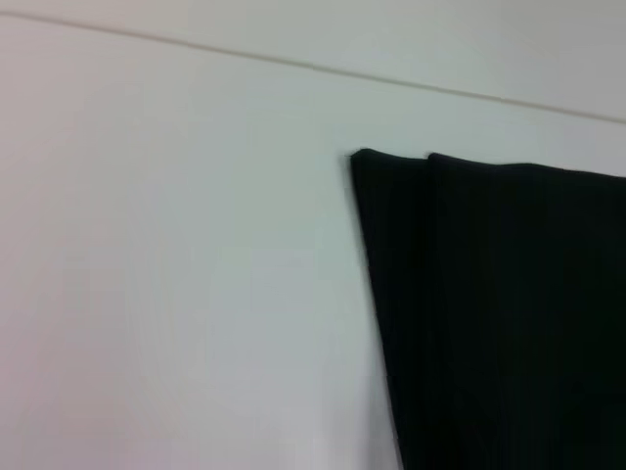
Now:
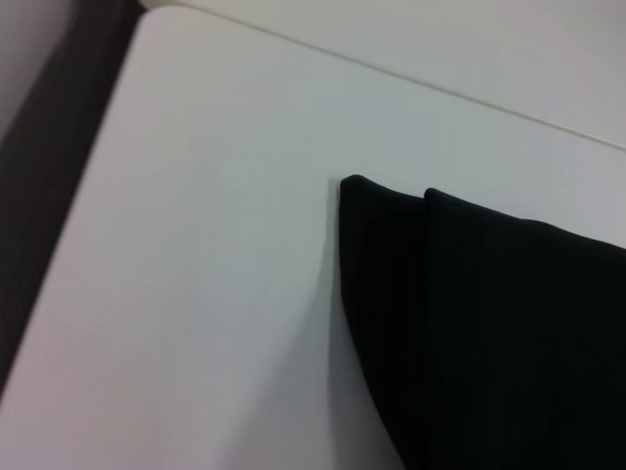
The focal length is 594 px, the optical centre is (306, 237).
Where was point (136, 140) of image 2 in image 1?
out of view
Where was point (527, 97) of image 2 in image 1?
[319, 41]
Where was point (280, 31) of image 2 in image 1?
out of view
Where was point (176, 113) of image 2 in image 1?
out of view
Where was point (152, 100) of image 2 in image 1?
out of view
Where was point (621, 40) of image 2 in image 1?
out of view
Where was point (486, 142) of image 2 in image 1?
[262, 107]
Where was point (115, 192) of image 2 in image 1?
out of view
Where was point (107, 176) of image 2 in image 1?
out of view
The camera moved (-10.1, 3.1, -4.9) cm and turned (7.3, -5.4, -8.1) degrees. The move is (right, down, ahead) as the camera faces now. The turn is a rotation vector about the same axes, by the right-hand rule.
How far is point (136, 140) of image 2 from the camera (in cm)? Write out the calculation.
In image 1: out of view, so can't triangulate
Estimated depth ≈ 29.2 cm
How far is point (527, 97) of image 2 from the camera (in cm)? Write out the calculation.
In image 1: (319, 41)
Lens distortion: small
Corrected for the turn = (319, 41) rotated by (-7.3, 5.4, 8.1) degrees = (396, 128)
Disparity in x = 396 - 527 = -131 px
Pixels from centre = 396 - 306 = 90 px
Depth = (focal length * move right - pixels from centre * move ahead) / disparity = (594 * (-10.1) - 90 * (-4.9)) / (-131) = (-5999.4 - (-441)) / (-131) = -5558.4 / (-131) = 42.4 cm
